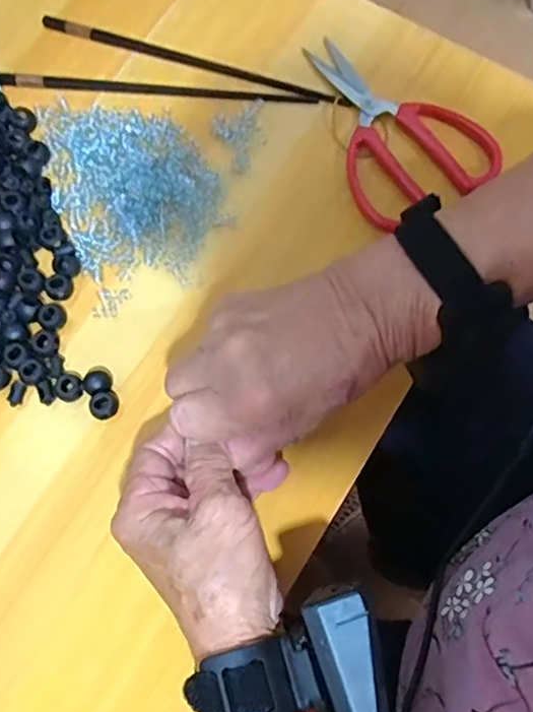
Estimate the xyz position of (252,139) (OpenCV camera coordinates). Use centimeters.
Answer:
(-1.0, -15.2, 44.9)

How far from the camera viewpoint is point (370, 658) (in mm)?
263

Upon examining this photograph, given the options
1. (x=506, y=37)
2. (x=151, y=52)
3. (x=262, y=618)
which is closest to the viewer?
(x=262, y=618)

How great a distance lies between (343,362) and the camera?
300 mm

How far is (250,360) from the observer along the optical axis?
0.28 m

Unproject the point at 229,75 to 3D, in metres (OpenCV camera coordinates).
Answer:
(-0.027, -0.202, 0.466)

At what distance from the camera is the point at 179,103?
45.1 centimetres

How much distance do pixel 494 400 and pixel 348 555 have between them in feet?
1.32

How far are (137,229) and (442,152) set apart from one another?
0.720ft

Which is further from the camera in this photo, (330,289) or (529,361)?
(529,361)

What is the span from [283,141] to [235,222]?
73mm

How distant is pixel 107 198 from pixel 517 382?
32.4 centimetres

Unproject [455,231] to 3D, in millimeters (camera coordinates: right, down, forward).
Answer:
(90, -58, 295)

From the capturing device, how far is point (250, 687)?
9.81 inches

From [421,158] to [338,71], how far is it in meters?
0.09

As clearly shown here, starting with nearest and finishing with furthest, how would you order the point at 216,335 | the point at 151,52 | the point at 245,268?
the point at 216,335
the point at 245,268
the point at 151,52

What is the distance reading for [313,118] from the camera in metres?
0.46

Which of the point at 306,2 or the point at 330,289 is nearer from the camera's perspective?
the point at 330,289

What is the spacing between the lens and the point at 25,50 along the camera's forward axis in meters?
0.48

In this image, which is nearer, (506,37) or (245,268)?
(245,268)

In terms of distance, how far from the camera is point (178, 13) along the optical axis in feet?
1.62

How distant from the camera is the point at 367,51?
496 millimetres

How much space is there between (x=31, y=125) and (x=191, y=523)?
32.7cm
